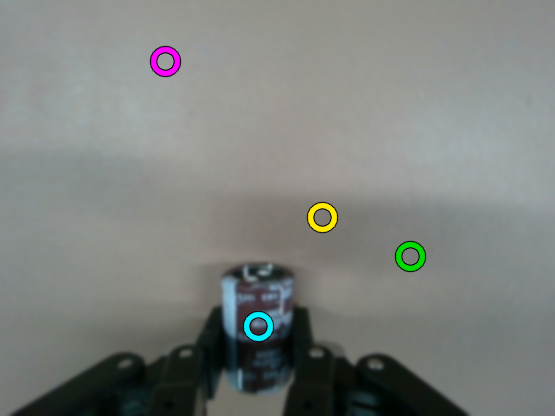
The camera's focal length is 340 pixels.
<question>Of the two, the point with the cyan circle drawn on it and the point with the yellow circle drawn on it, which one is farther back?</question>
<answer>point with the yellow circle drawn on it</answer>
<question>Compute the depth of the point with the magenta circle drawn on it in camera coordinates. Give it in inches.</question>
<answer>5.7</answer>
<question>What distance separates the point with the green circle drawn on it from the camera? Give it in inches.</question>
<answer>6.3</answer>
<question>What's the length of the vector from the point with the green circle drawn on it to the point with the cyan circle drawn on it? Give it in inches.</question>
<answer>3.2</answer>
